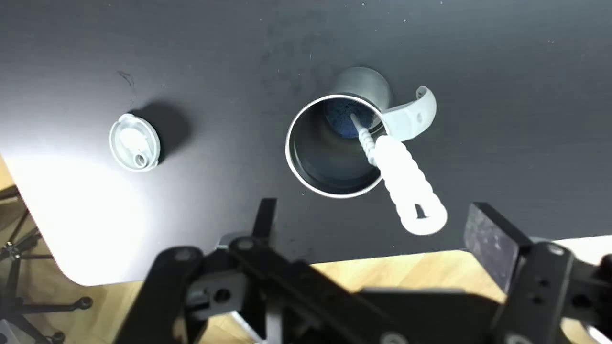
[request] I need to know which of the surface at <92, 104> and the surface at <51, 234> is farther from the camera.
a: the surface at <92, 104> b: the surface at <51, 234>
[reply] b: the surface at <51, 234>
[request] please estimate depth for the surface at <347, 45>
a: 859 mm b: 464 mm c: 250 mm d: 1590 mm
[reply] b: 464 mm
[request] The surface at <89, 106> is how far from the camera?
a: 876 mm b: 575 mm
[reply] b: 575 mm
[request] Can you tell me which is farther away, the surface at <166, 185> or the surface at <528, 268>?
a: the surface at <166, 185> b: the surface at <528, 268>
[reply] a: the surface at <166, 185>
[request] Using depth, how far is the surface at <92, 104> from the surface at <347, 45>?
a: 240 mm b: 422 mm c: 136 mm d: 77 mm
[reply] b: 422 mm
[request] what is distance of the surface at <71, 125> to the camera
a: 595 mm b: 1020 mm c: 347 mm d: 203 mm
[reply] a: 595 mm
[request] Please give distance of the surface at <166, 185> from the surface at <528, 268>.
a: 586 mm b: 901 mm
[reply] a: 586 mm
